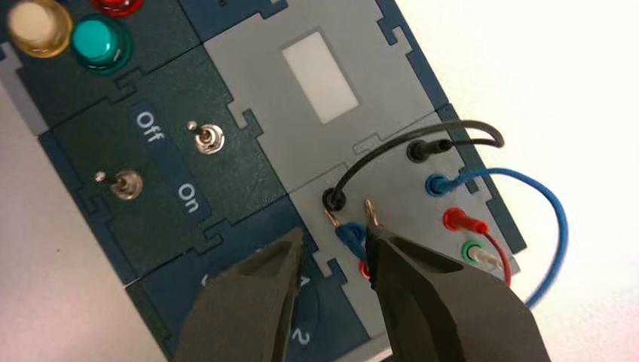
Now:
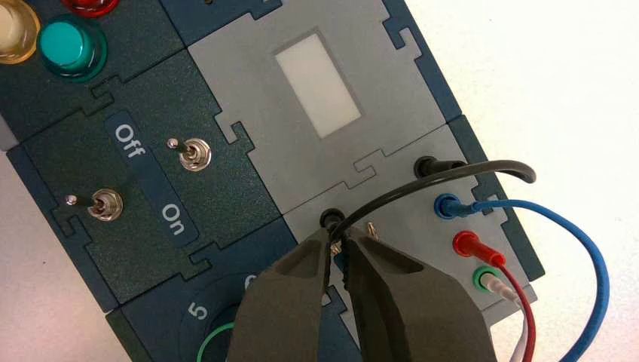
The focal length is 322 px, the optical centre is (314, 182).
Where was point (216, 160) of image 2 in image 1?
[228, 143]
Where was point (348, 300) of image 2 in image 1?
[348, 272]
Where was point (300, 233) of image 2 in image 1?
[304, 210]
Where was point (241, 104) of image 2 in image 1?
[251, 94]
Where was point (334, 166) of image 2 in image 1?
[335, 149]
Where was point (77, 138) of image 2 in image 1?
[102, 124]
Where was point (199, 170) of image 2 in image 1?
[212, 152]
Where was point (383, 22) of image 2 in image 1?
[378, 21]
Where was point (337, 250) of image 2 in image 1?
[338, 224]
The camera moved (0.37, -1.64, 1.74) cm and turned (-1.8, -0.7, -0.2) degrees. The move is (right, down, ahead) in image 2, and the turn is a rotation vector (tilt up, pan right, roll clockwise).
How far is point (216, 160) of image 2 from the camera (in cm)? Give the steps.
Match in image 1: (228, 143)
Lens distortion: small
With the camera's turn undone = (228, 143) rotated by (1.8, 0.7, 0.2) degrees = (232, 133)
Shift in y = 133 - 160 = -27 px
Pixels from centre = 133 - 182 = -49 px
Depth = (focal length * move down - pixels from centre * move ahead) / shift = (322 * (-1.64) - (-49) * 1.74) / (-27) = (-528.08 - (-85.26)) / (-27) = -442.82 / (-27) = 16.4 cm
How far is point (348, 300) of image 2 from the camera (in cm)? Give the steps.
Match in image 1: (348, 272)
Lens distortion: small
With the camera's turn undone = (348, 272) rotated by (1.8, 0.7, 0.2) degrees = (351, 261)
Shift in y = 261 - 300 = -39 px
Pixels from centre = 261 - 182 = 79 px
Depth = (focal length * move down - pixels from centre * move ahead) / shift = (322 * (-1.64) - 79 * 1.74) / (-39) = (-528.08 - 137.46) / (-39) = -665.54 / (-39) = 17.1 cm
